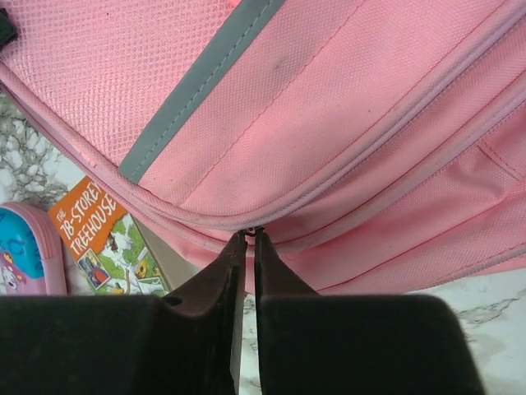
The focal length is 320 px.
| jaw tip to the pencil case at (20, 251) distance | 35 cm |
